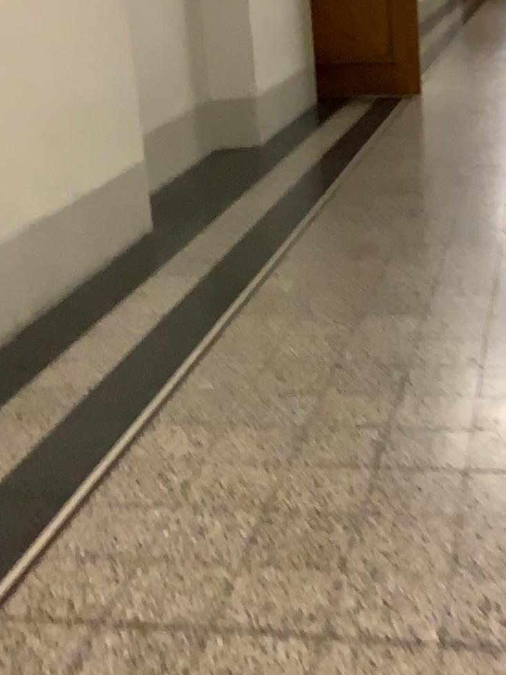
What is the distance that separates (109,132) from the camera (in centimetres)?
420

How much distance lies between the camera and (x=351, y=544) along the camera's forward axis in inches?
85.9

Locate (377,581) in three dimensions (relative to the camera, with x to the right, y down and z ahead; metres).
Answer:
(0.23, 0.45, 2.06)

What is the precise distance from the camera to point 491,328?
3.23 m

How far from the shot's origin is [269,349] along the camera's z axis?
10.7ft

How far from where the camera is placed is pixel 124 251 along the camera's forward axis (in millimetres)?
4342

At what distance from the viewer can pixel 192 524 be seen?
2.32 m

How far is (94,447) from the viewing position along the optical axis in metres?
2.71

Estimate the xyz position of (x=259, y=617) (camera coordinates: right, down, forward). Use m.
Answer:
(0.01, 0.49, 1.99)

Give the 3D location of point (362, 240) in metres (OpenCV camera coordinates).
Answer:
(0.42, -0.37, 4.19)

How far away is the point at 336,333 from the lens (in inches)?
131

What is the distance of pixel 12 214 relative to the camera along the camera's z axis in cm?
347
